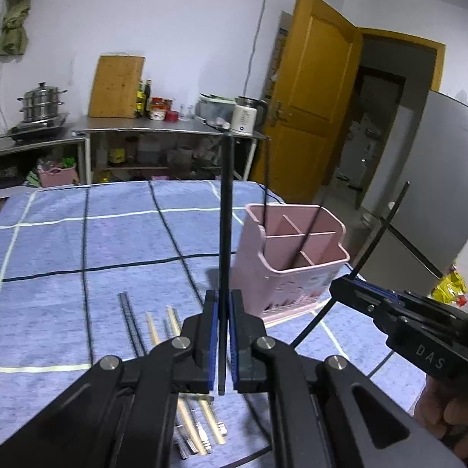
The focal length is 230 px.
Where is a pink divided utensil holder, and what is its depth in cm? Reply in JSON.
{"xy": [276, 291], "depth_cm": 27.4}
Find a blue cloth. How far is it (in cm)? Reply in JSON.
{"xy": [31, 319], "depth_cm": 22.0}
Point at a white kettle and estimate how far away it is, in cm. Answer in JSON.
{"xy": [244, 112], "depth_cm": 123.0}
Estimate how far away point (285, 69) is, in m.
1.211
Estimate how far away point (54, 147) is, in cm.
92.8
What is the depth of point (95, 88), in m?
1.098
